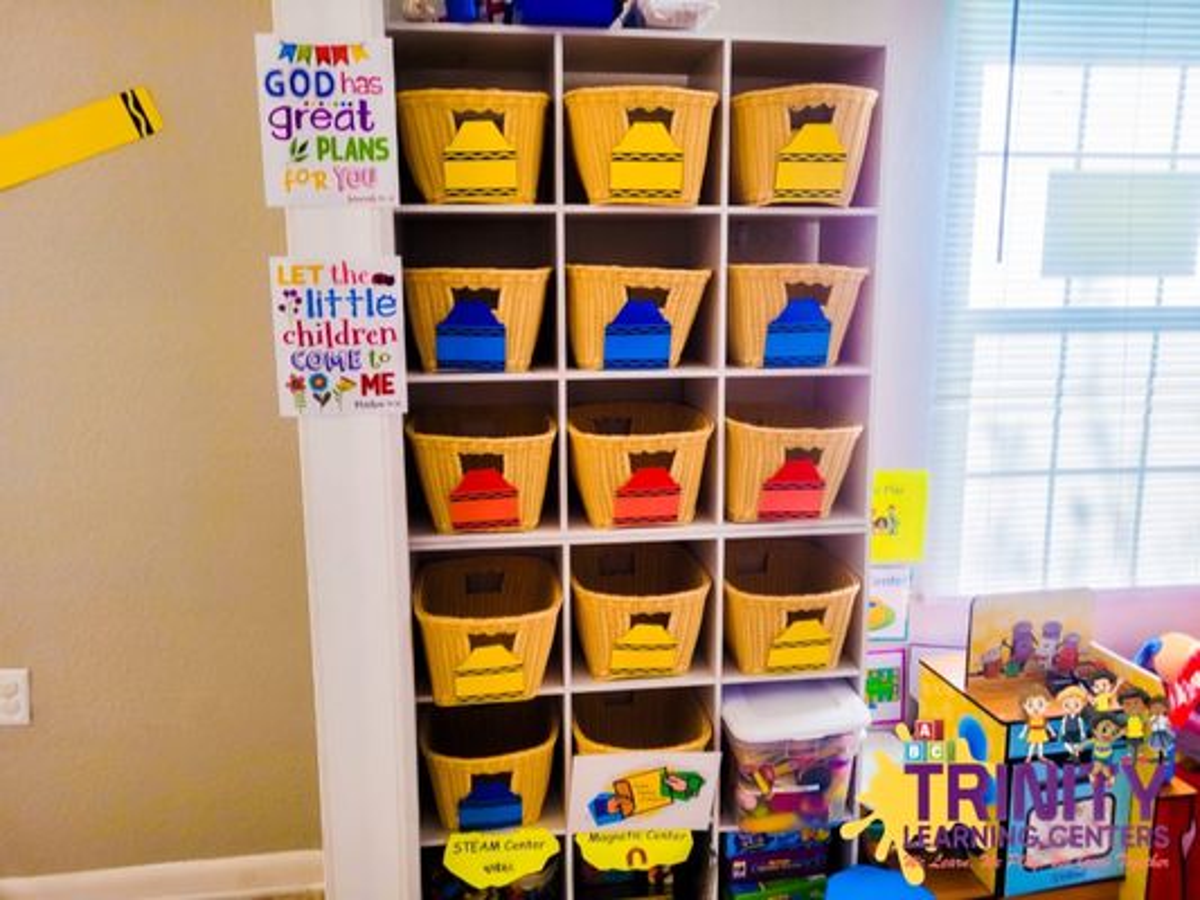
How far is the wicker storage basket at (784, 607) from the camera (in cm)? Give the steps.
Opposite edges: (723, 588), (860, 588)
Actual size ≈ 27.4 cm
Apparent size = 860 − 723 = 137 px
Focal length ≈ 930 px
Depth = focal length × actual size / apparent size = 930 × 27.4 / 137 = 186.0 cm
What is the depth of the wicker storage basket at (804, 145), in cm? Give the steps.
Opposite edges: (731, 145), (866, 145)
Actual size ≈ 25.1 cm
Apparent size = 866 − 731 = 135 px
Depth = focal length × actual size / apparent size = 930 × 25.1 / 135 = 172.9 cm
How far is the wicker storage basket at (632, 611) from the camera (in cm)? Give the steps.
Opposite edges: (570, 586), (711, 586)
Actual size ≈ 27.3 cm
Apparent size = 711 − 570 = 141 px
Depth = focal length × actual size / apparent size = 930 × 27.3 / 141 = 180.1 cm
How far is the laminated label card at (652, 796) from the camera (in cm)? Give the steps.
Opposite edges: (570, 792), (716, 789)
Actual size ≈ 28.8 cm
Apparent size = √((716 − 570)² + (792 − 789)²) = 146 px
Depth = focal length × actual size / apparent size = 930 × 28.8 / 146 = 183.5 cm
